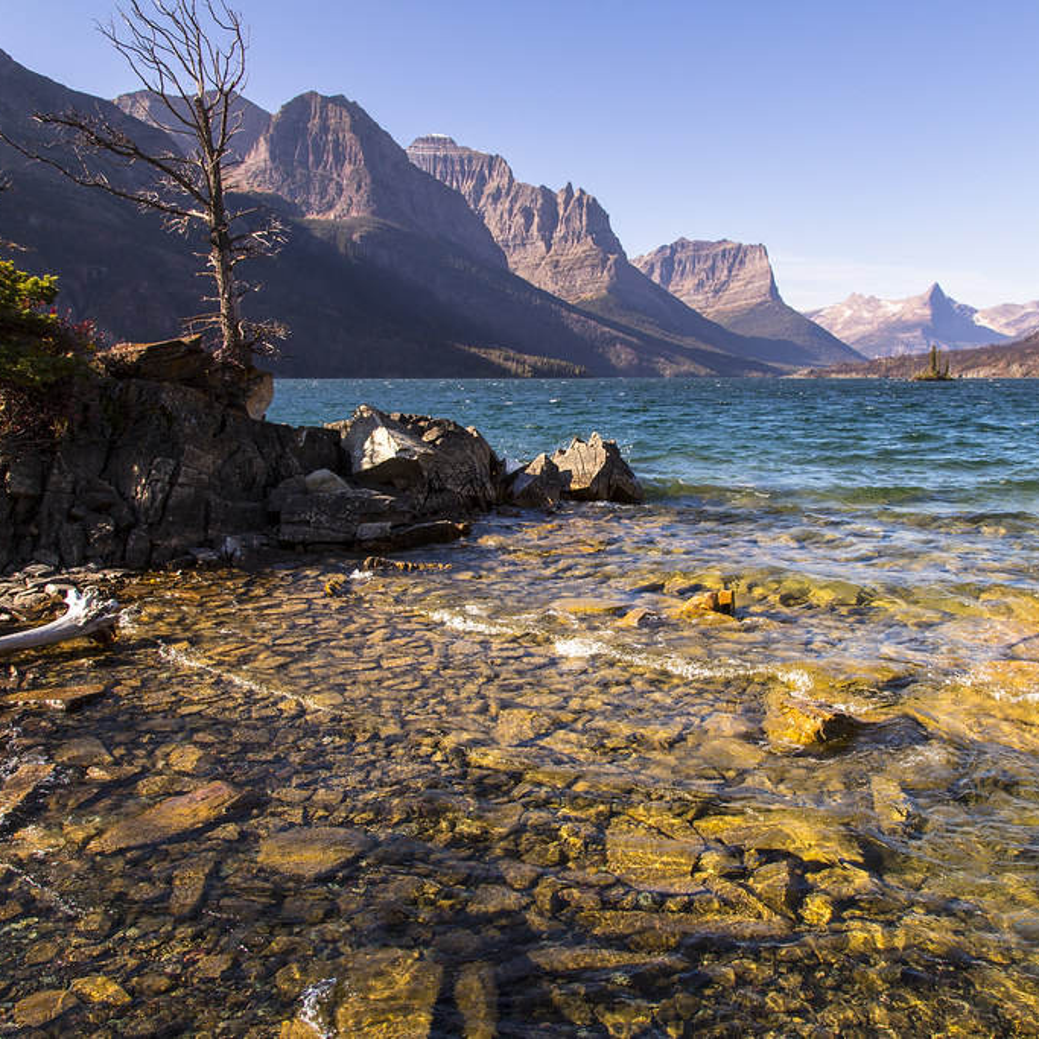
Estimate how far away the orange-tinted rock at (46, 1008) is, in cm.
317.0
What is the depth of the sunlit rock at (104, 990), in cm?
328.3
